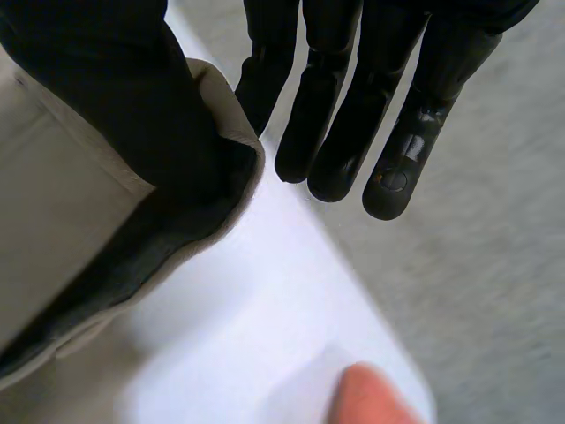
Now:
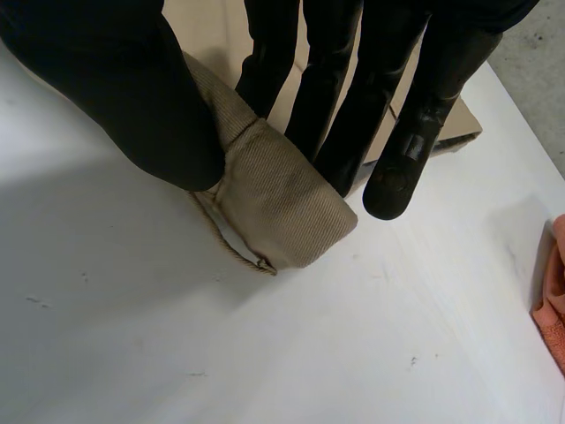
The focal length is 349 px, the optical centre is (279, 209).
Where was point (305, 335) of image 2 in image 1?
out of view
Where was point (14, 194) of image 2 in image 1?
out of view
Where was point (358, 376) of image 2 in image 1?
out of view
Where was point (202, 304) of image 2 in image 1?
out of view
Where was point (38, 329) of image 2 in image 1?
out of view
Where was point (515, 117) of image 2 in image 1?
[325, 254]
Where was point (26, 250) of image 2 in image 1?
out of view
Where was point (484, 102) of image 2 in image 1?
[288, 252]
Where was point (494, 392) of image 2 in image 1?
out of view
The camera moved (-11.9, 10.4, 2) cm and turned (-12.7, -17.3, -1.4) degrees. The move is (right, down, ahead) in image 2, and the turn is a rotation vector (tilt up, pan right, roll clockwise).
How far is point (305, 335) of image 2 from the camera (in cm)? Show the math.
Same point in image 1: out of view, so can't triangulate
Depth ≈ 16.9 cm
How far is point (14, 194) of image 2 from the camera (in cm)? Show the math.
Same point in image 1: out of view, so can't triangulate
Depth ≈ 12.3 cm
